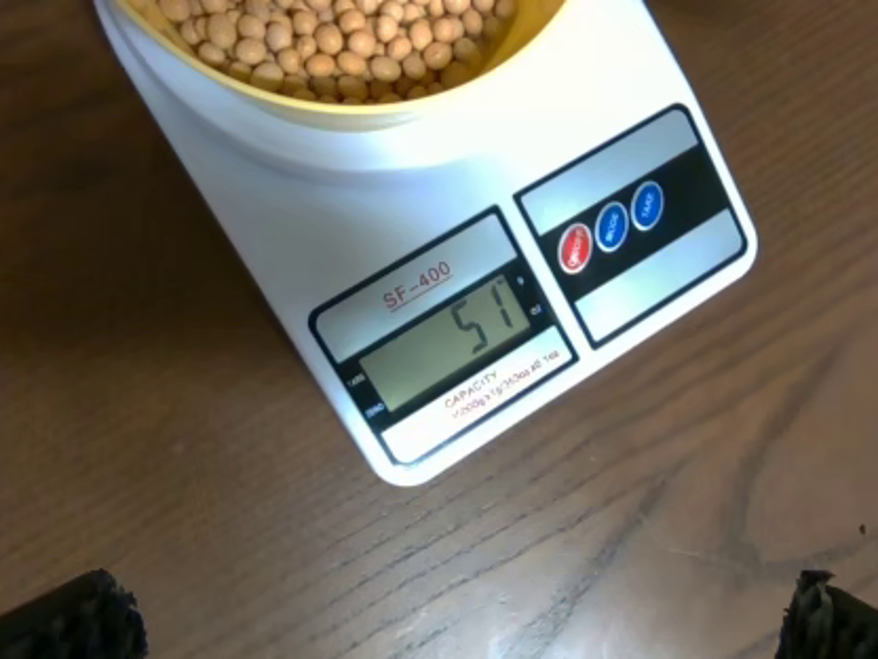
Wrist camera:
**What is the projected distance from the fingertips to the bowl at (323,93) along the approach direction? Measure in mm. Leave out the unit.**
115

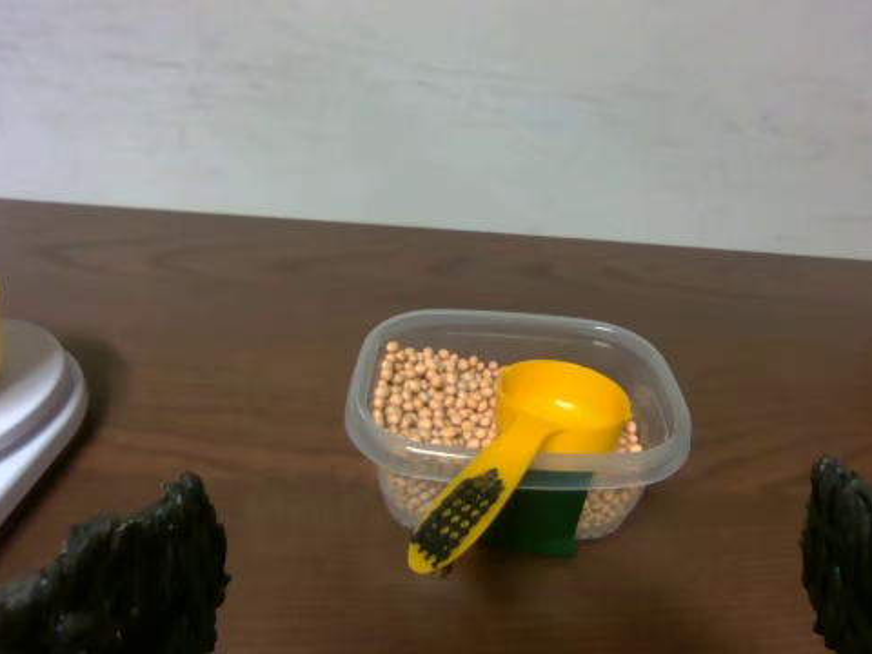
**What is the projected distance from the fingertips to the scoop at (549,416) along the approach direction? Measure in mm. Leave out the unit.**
169

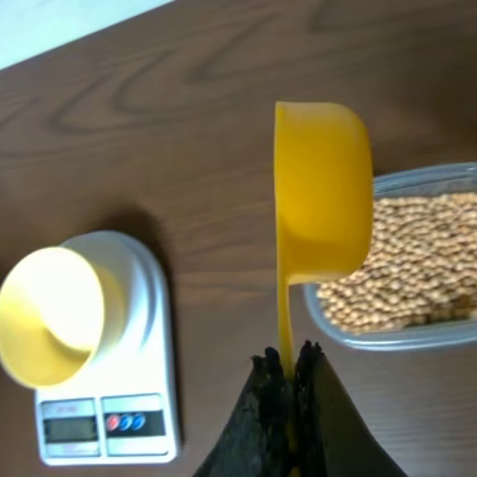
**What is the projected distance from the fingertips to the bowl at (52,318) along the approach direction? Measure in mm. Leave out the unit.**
264

